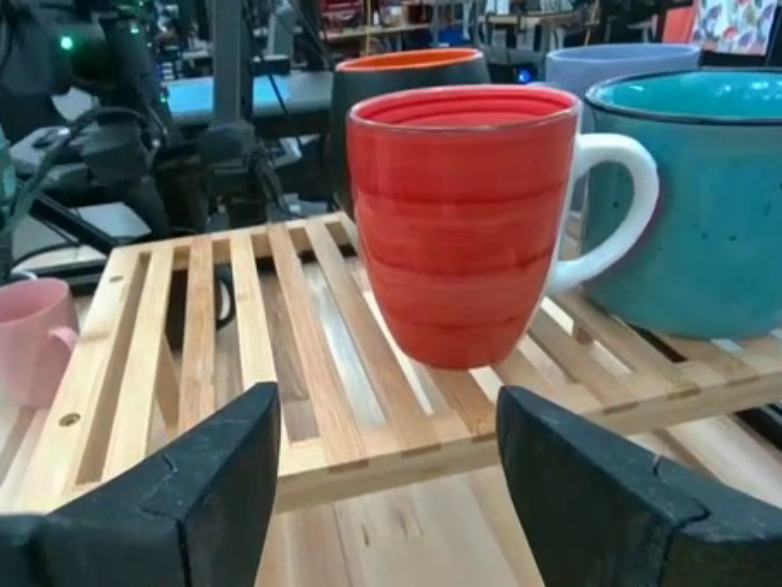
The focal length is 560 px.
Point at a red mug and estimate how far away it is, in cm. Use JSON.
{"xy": [462, 224], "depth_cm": 20.0}
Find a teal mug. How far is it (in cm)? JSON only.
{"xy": [729, 190], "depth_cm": 21.3}
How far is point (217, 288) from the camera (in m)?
0.367
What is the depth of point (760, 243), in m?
0.222
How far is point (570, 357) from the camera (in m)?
0.259
